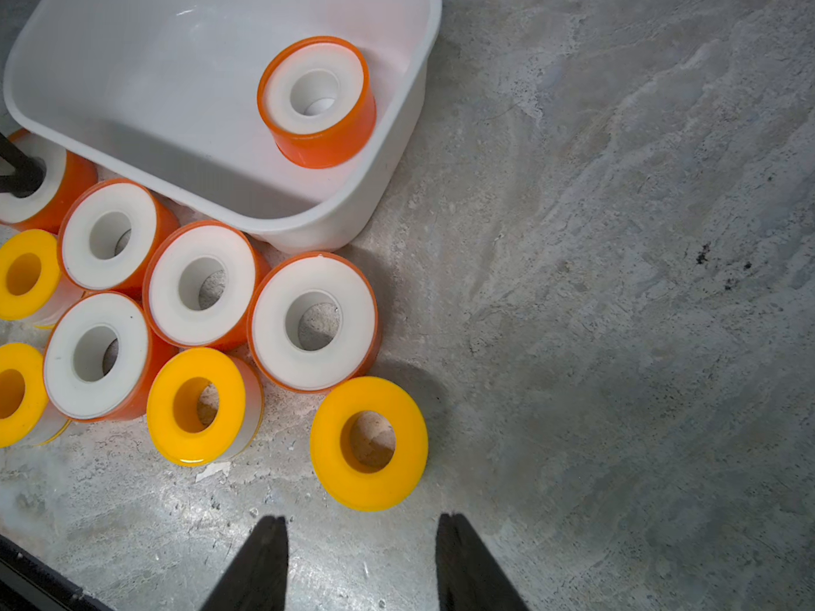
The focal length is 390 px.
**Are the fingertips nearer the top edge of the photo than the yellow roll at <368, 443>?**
No.

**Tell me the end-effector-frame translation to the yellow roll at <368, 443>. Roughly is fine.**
Go 8mm right, 64mm down and 96mm forward.

